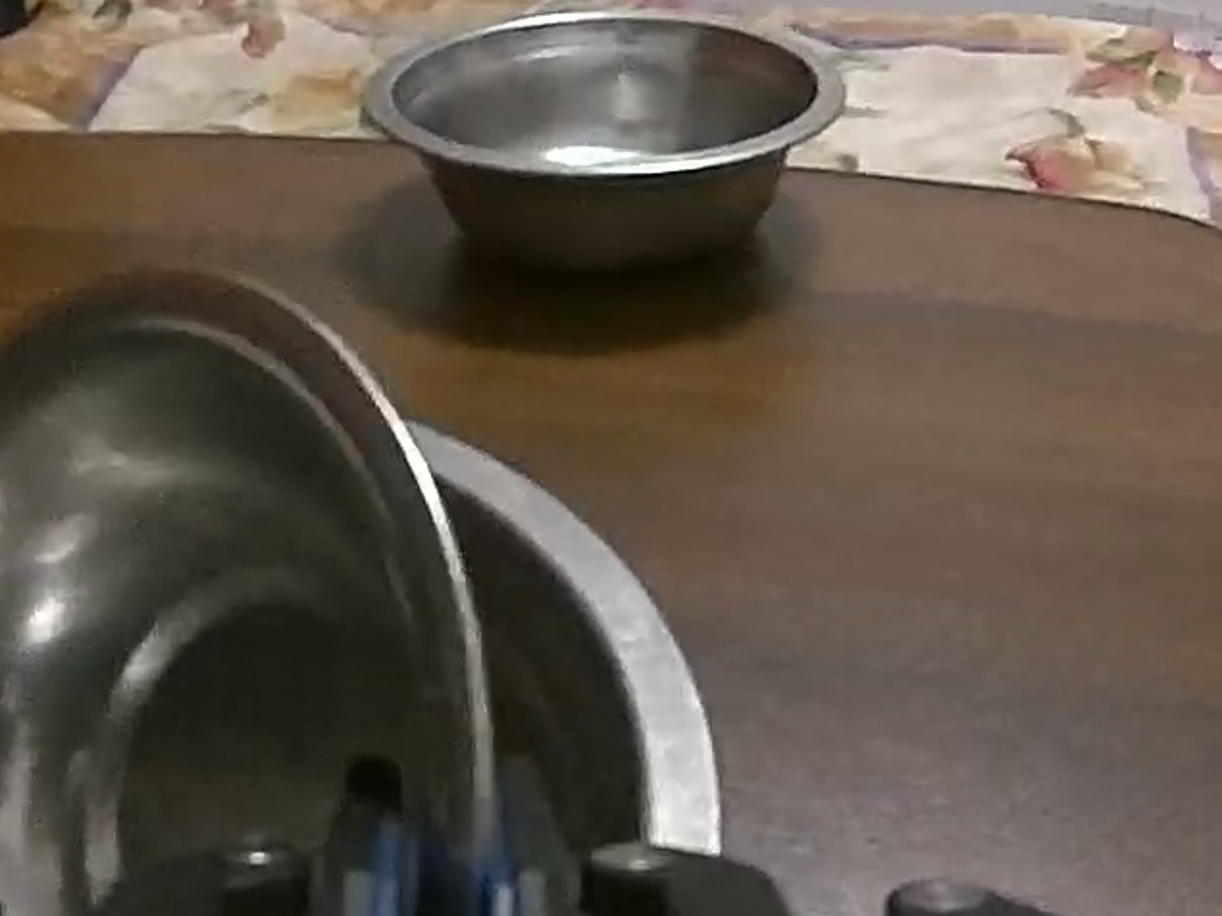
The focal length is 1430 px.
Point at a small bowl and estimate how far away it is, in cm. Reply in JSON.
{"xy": [580, 172], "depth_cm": 33.2}
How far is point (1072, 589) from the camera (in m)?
0.264
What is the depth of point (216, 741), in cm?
17.5
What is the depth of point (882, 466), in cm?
30.2
